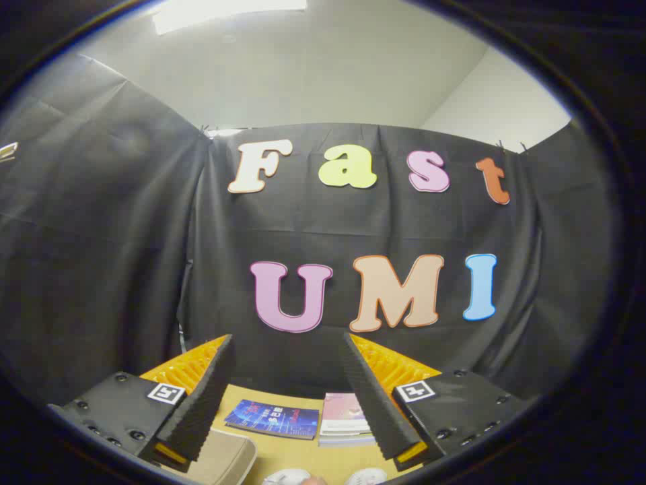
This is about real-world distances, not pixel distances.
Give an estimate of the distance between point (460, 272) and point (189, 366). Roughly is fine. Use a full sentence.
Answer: Point (460, 272) and point (189, 366) sit about 89 centimeters from each other.
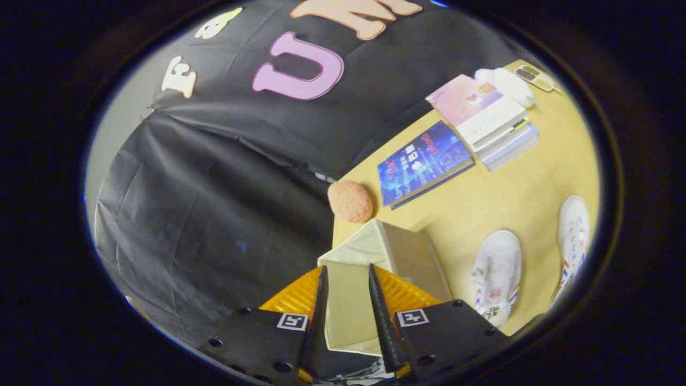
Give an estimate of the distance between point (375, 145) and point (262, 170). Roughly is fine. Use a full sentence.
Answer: Point (375, 145) and point (262, 170) sit about 51 centimeters from each other.
